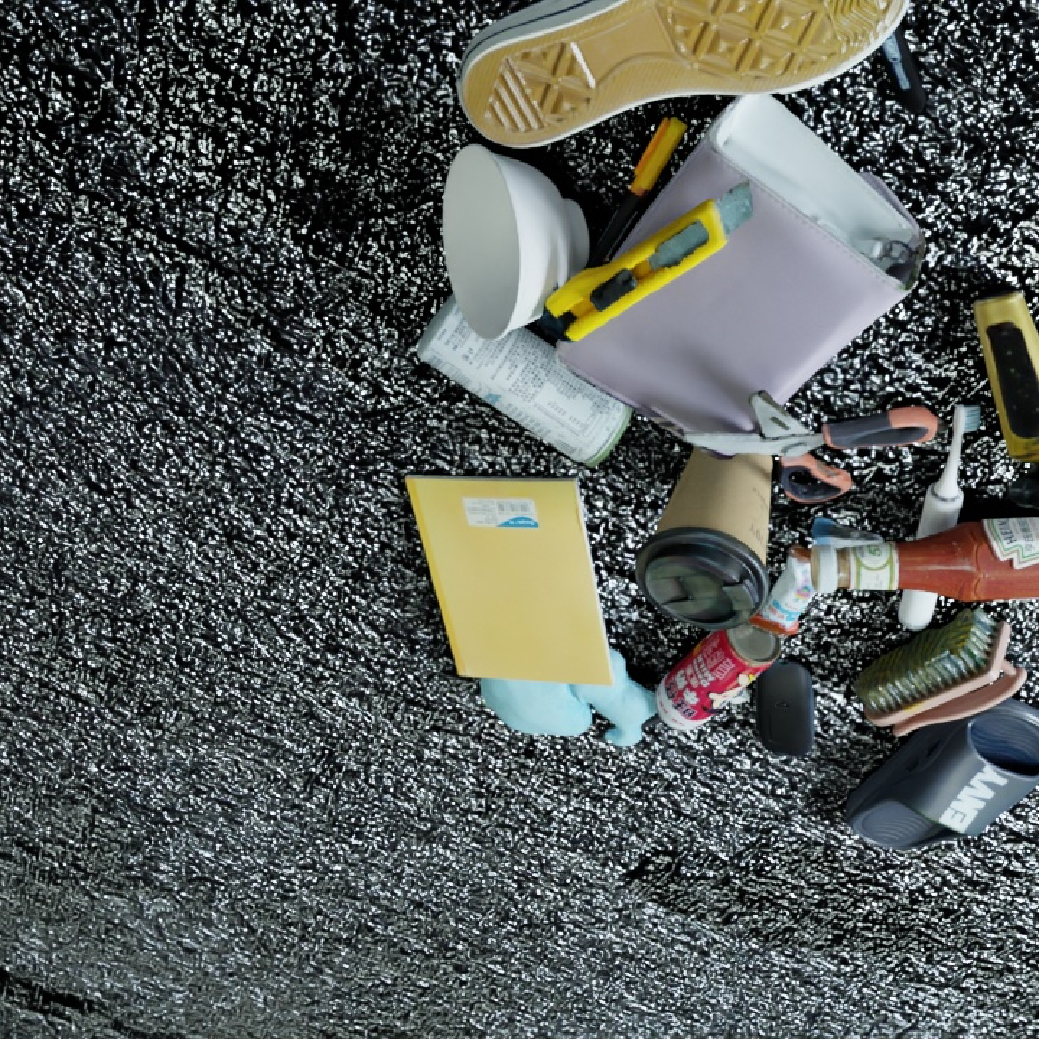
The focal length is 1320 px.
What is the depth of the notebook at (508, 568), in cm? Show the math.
Edge pixels: (508, 478), (508, 679)
True span across the line of sight ≈ 16.6 cm
Apparent span = 679 - 478 = 201 px
Distance = focal length × true span / apparent span = 1320 × 16.6 / 201 = 109.0 cm
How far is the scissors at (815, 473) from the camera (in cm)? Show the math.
Edge pixels: (683, 437), (938, 418)
True span across the line of sight ≈ 16.8 cm
Apparent span = √((938 - 683)² + (437 - 418)²) = 256 px
Distance = focal length × true span / apparent span = 1320 × 16.8 / 256 = 86.6 cm
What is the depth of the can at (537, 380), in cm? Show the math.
Edge pixels: (433, 317), (618, 441)
True span across the line of sight ≈ 15.5 cm
Apparent span = √((618 - 433)² + (441 - 317)²) = 223 px
Distance = focal length × true span / apparent span = 1320 × 15.5 / 223 = 91.7 cm
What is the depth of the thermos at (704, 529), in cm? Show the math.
Edge pixels: (704, 450), (704, 629)
True span across the line of sight ≈ 12.6 cm
Apparent span = 629 - 450 = 179 px
Distance = focal length × true span / apparent span = 1320 × 12.6 / 179 = 92.9 cm
